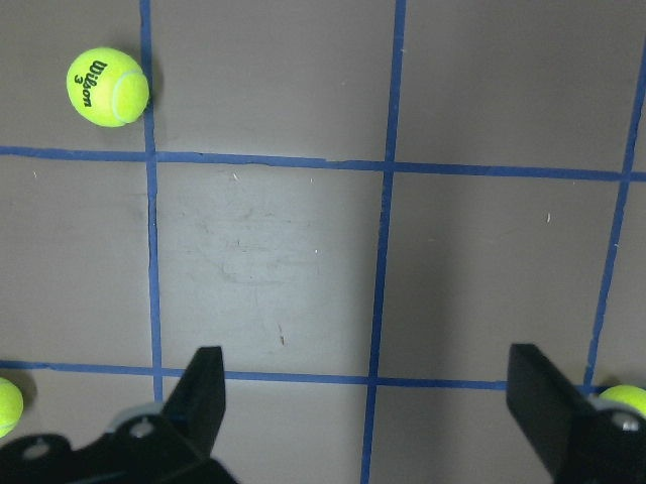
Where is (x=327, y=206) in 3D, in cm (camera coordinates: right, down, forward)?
(-0.4, -3.5, 48.7)

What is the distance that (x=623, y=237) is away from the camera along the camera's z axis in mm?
493

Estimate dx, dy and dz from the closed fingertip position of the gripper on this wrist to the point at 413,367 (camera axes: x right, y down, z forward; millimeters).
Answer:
(80, 103, 367)

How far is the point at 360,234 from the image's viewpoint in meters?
0.49

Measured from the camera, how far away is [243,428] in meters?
0.54

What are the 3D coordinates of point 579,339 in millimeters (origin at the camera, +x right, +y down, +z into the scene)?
(273, 109, 518)

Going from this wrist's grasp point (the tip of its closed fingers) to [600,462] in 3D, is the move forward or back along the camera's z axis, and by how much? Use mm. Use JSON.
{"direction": "back", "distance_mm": 80}

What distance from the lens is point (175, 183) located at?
482mm

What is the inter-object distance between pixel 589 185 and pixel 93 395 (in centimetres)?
58.5

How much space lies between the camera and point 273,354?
0.52 m

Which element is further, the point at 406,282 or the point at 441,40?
the point at 406,282

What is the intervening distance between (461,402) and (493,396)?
0.04 m

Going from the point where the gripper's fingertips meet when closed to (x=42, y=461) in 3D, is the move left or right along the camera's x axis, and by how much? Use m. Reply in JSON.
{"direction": "left", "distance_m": 0.066}

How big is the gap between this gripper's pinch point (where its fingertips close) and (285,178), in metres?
0.34

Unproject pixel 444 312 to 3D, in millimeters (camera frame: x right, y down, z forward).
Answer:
(123, 78, 512)

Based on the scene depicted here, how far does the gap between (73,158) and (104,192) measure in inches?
1.74

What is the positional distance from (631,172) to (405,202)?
231 millimetres

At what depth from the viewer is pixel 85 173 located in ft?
1.57

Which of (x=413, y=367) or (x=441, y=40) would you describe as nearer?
(x=441, y=40)

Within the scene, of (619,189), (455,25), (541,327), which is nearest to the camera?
(455,25)

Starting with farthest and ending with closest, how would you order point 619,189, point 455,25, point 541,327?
point 541,327 → point 619,189 → point 455,25

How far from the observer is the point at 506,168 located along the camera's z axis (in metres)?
0.48

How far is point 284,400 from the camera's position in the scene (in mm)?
535

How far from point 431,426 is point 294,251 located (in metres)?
0.26

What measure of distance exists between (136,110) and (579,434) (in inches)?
17.08

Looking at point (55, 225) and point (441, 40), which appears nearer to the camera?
point (441, 40)

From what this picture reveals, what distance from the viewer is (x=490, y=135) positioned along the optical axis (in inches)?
18.55
